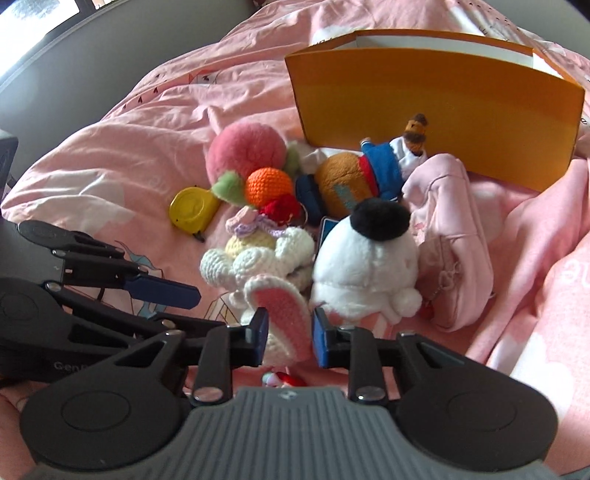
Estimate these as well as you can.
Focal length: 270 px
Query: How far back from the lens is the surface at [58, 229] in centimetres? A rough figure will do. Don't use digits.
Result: fourteen centimetres
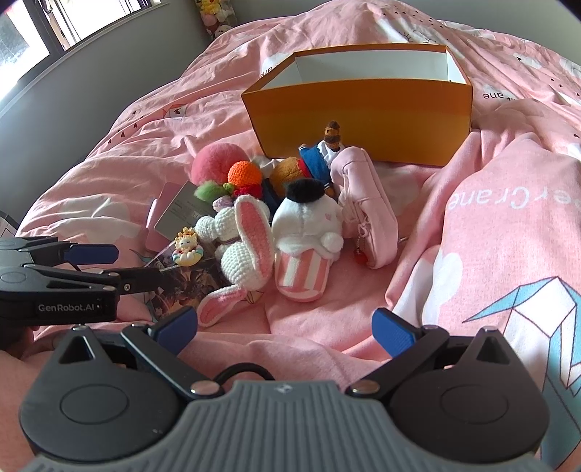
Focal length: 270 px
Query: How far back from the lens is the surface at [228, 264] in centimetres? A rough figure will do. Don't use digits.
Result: twenty-eight centimetres
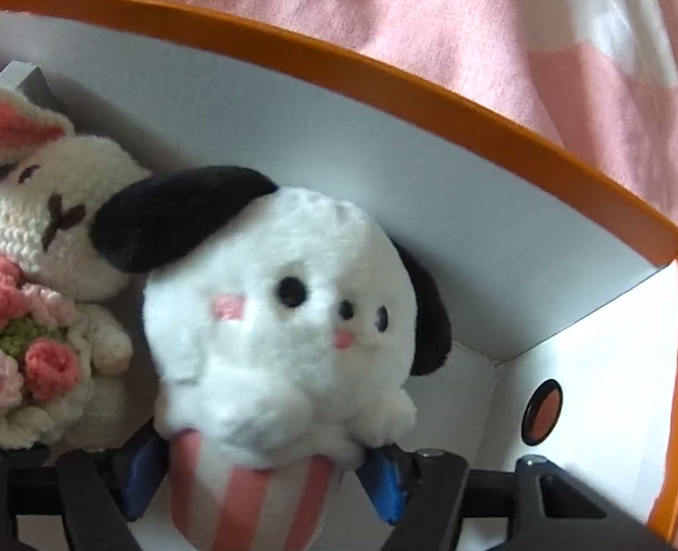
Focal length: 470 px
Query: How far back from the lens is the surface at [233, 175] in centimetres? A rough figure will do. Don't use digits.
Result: eleven centimetres
